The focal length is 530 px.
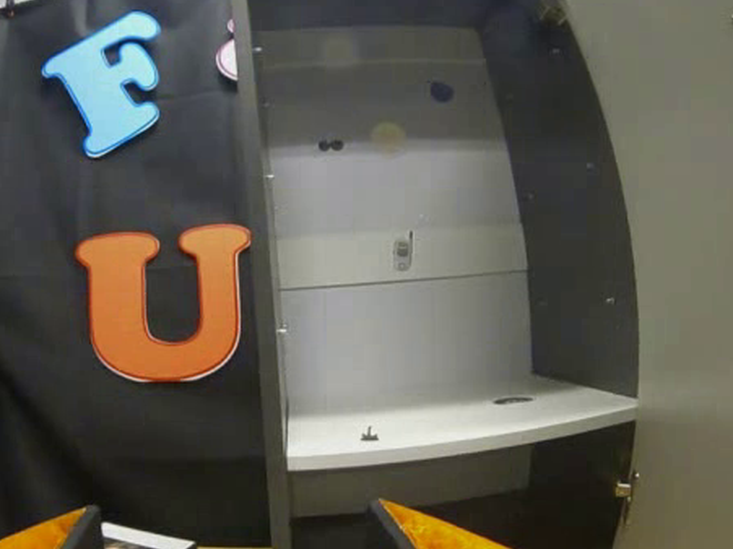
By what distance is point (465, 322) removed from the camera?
0.69 m

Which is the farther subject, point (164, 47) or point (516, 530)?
point (164, 47)

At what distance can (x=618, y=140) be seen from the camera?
469mm

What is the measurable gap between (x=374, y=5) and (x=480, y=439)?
2.027 ft

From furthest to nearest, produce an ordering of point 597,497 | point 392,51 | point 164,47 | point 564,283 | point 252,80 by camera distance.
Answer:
point 164,47 > point 392,51 > point 564,283 > point 597,497 > point 252,80

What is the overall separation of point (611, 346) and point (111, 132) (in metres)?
0.89

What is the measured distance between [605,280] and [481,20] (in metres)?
0.47

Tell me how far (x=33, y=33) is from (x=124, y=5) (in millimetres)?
216

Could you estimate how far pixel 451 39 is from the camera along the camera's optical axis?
2.414 feet

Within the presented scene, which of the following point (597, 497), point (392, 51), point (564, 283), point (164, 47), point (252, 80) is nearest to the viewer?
point (252, 80)

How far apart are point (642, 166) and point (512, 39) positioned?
12.78 inches

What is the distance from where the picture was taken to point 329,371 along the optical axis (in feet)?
2.17

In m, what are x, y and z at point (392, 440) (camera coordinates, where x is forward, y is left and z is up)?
(0.412, -0.027, -0.155)

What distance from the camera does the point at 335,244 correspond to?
672mm

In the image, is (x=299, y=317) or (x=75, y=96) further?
(x=75, y=96)

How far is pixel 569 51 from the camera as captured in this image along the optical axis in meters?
0.51

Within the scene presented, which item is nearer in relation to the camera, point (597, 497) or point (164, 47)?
point (597, 497)

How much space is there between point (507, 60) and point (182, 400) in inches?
30.13

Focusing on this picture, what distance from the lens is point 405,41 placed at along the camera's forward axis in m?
0.73

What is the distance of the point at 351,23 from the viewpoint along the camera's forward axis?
2.278 ft

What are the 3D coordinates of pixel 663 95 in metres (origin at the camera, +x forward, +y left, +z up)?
(0.383, -0.275, 0.174)

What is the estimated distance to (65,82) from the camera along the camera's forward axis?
833 millimetres

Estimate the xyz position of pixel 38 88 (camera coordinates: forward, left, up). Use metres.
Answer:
(0.834, 0.639, 0.442)
